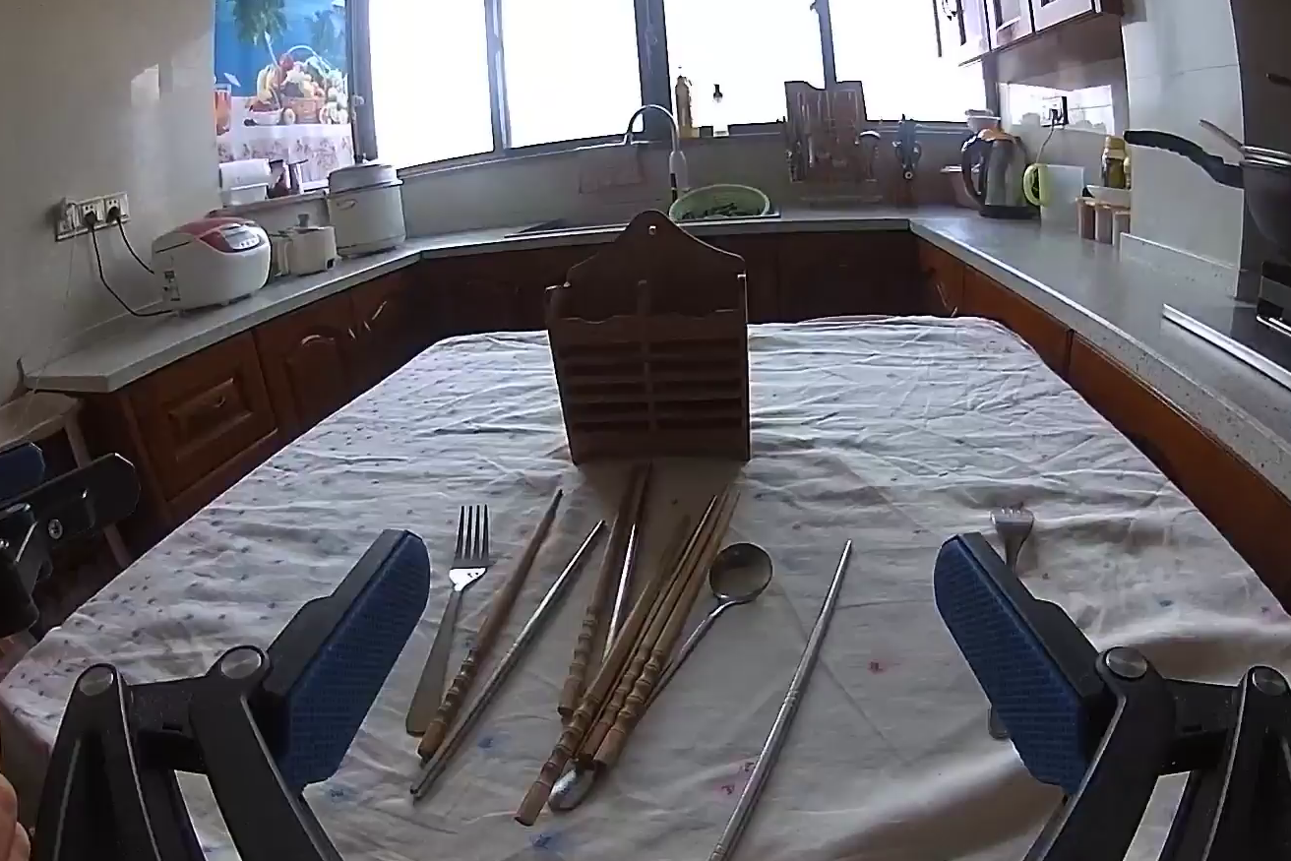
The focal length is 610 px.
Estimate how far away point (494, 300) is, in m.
1.69
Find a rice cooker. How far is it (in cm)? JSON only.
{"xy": [368, 191], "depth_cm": 169.8}
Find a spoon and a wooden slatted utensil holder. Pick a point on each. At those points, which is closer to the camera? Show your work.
Spoon: at (740, 574), depth ≈ 30.3 cm
Wooden slatted utensil holder: at (646, 325), depth ≈ 42.3 cm
Compare the depths: 30.3 < 42.3
Closer to the camera: spoon
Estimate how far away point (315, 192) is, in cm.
179.2
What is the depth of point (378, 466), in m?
0.46
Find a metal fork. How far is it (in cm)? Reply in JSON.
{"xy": [471, 555], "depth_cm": 34.7}
